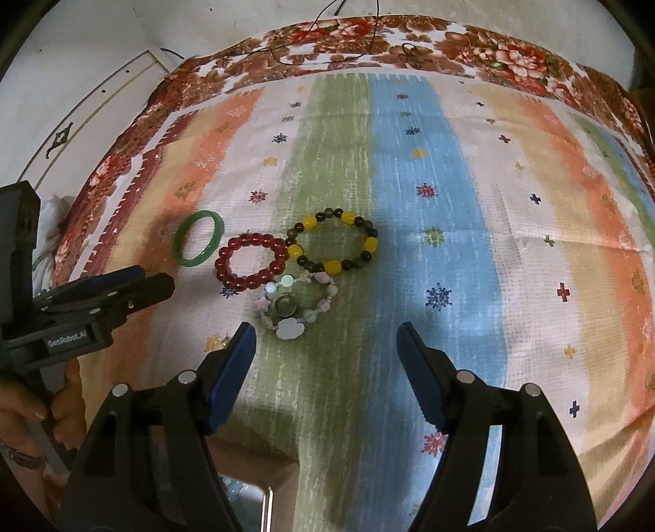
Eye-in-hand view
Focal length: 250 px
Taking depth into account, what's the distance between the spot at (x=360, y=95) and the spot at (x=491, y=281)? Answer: Approximately 36.3 centimeters
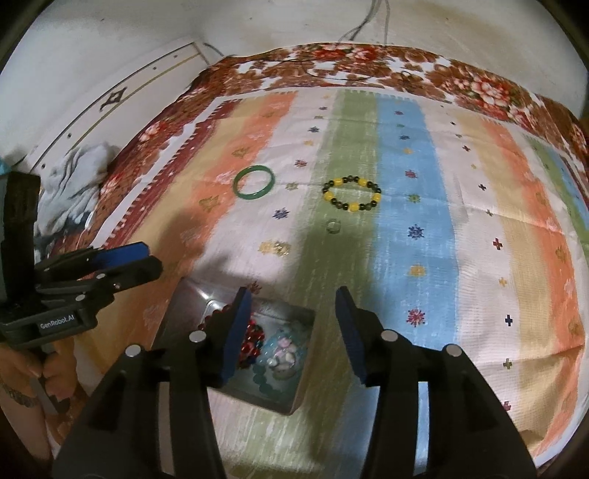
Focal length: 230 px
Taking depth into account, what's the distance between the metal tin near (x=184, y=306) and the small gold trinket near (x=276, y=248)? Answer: Approximately 13.7 centimeters
